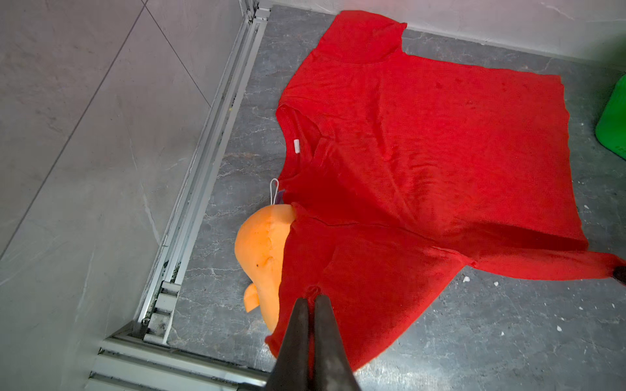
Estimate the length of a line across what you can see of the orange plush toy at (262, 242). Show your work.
Actual size ≈ 16.5 cm
Edges: (252, 309), (268, 206)
Size in the image = √((268 − 252)² + (309 − 206)²) = 104 px
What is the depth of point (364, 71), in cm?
47.6
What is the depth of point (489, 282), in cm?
37.6
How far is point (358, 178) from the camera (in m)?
0.409
